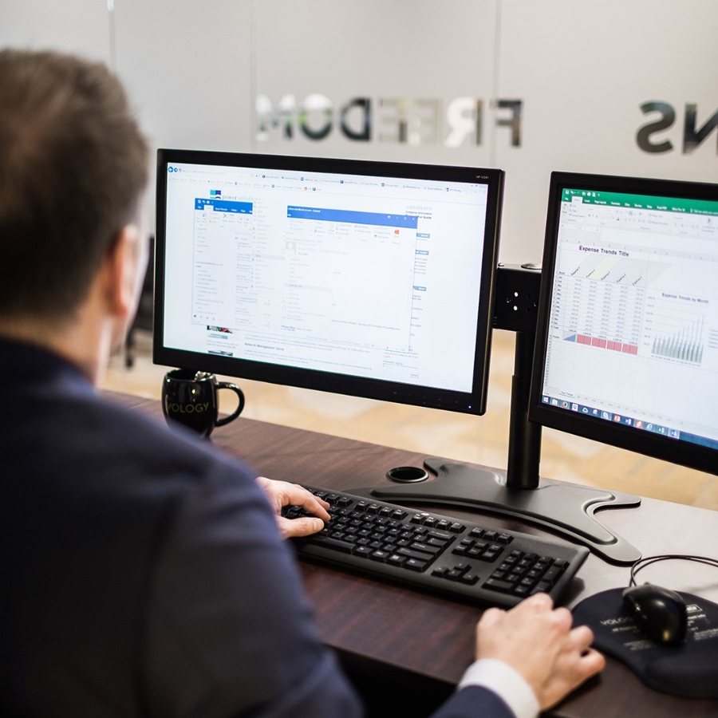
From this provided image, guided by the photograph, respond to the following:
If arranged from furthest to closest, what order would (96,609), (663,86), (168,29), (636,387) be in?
1. (168,29)
2. (663,86)
3. (636,387)
4. (96,609)

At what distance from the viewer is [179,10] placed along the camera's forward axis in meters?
4.97

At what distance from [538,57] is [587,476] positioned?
6.79 ft

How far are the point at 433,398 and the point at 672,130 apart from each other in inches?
121

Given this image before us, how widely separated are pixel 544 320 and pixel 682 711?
60cm

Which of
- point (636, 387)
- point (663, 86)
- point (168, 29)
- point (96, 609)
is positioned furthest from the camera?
point (168, 29)

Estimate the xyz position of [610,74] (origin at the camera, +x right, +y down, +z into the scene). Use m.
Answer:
(1.19, -1.35, 4.03)

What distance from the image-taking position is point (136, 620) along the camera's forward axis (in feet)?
1.97

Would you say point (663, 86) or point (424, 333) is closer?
point (424, 333)

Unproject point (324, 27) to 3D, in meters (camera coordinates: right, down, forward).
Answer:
(-0.19, -1.81, 4.64)

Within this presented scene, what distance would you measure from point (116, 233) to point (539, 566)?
716 millimetres

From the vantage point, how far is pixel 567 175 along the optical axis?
1256mm

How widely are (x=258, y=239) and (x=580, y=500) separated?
0.71 meters

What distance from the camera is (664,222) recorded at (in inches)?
45.4

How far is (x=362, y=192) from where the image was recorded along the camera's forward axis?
1396 mm

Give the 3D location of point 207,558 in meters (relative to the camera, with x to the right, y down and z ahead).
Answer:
(-0.11, 0.14, 0.60)

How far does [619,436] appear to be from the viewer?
4.09ft

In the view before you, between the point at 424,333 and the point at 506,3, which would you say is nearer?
the point at 424,333

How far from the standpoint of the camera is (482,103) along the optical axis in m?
4.35

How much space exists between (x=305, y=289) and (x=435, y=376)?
273mm

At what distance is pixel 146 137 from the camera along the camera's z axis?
73cm

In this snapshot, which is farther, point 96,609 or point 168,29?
point 168,29

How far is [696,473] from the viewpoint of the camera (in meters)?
3.56
